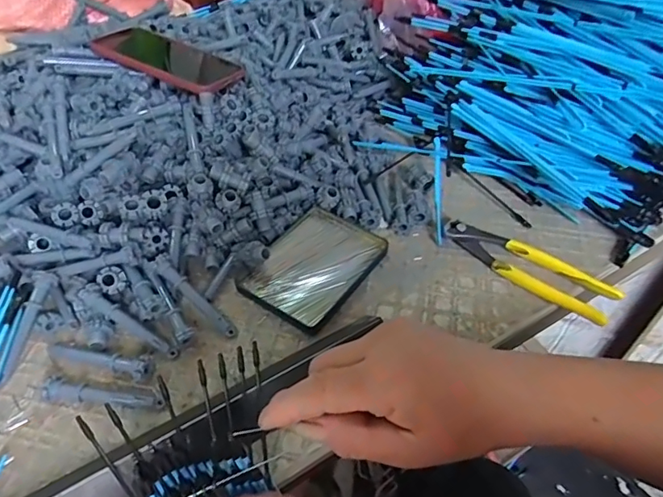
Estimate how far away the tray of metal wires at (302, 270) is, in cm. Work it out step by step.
Edge pixels: (352, 223), (273, 313)
Actual span across the line of sight: about 11.5 cm
Apparent span = sqrt((352 - 273)^2 + (313 - 223)^2) = 120 px
Focal length: about 500 px
Distance from the camera = focal length * actual span / apparent span = 500 * 11.5 / 120 = 47.9 cm
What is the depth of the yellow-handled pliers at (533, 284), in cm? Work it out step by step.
Edge pixels: (445, 233), (604, 314)
Actual span across the line of sight: about 16.8 cm
Apparent span = sqrt((604 - 445)^2 + (314 - 233)^2) = 178 px
Distance from the camera = focal length * actual span / apparent span = 500 * 16.8 / 178 = 47.2 cm
